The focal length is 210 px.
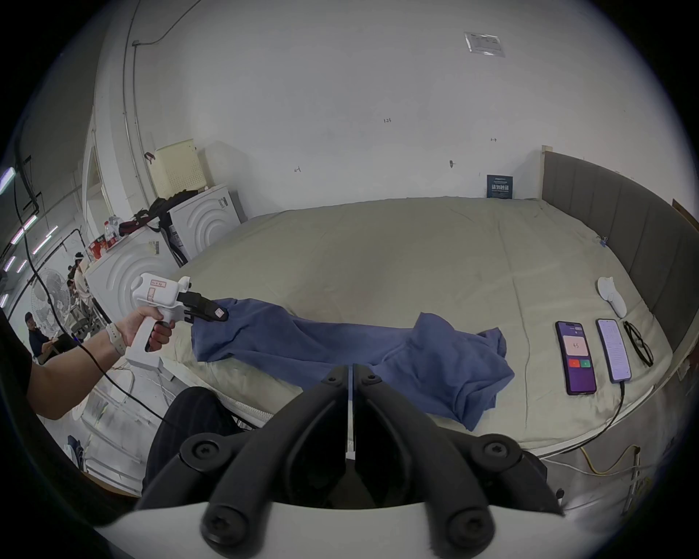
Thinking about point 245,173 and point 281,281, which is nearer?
point 281,281

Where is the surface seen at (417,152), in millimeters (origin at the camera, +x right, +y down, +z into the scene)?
(388, -731, 1000)

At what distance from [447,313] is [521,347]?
16.6 cm

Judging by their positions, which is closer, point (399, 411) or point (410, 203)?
point (399, 411)

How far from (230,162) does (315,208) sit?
91.6 cm

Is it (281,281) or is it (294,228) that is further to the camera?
(294,228)

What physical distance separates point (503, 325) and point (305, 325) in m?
0.390

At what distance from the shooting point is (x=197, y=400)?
315 millimetres

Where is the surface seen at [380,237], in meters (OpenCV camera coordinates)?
(0.109, -0.149, 0.706)

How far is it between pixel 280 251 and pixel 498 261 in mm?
743

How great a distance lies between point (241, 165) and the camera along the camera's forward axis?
4.333 ft

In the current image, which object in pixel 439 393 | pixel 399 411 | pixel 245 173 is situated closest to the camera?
pixel 399 411

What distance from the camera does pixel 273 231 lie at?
101.2cm

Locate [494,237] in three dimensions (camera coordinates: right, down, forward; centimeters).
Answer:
(47.4, -13.8, 56.1)

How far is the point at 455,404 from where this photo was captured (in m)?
0.207

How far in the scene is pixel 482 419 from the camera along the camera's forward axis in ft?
0.694

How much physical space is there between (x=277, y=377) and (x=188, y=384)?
338 mm

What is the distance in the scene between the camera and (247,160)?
1.286 metres

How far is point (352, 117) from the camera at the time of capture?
0.964 metres

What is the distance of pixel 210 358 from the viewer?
1.192 ft

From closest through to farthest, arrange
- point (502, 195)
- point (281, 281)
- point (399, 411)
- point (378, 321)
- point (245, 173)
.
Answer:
1. point (399, 411)
2. point (378, 321)
3. point (281, 281)
4. point (502, 195)
5. point (245, 173)

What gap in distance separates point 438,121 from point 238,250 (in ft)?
4.143

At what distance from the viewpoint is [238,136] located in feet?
3.839
